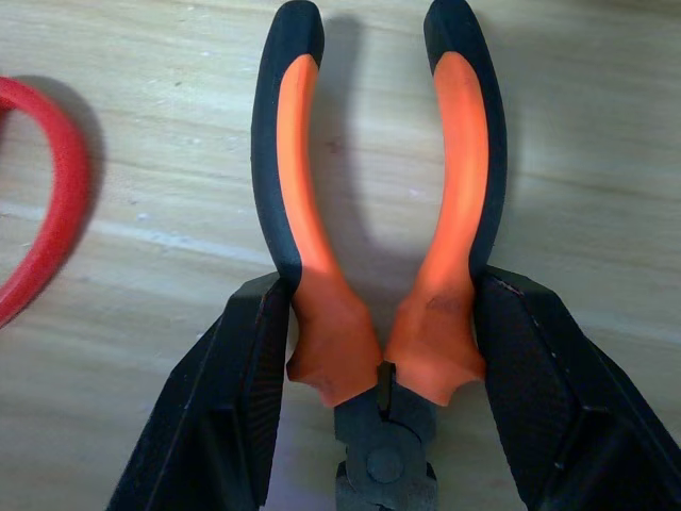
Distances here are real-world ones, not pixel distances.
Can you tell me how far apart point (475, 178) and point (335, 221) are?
37mm

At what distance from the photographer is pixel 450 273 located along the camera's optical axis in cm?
8.7

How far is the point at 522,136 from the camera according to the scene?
0.366 ft

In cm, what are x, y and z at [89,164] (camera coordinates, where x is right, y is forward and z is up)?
(-6.7, 11.3, 2.5)

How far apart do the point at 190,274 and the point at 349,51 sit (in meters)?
0.075

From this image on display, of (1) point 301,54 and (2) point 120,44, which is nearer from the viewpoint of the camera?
(1) point 301,54

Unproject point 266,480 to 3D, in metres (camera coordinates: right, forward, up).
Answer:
(-0.012, 0.071, -0.039)

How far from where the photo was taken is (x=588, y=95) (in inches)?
4.49

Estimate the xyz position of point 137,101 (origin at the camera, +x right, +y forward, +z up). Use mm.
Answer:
(-56, 117, 43)

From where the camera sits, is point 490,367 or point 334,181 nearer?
point 490,367

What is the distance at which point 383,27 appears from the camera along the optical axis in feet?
0.388

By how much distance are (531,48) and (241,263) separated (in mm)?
100

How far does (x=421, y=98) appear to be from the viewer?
11.4 centimetres

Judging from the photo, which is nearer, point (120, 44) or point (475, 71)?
point (475, 71)

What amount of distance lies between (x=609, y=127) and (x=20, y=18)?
17.0 centimetres

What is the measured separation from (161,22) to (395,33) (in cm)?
6.8

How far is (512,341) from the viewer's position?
7.6 cm

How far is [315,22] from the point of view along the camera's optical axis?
0.096 m

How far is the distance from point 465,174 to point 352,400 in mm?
54

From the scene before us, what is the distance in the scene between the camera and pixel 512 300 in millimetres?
78

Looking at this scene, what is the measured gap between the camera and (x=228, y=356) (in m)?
0.067
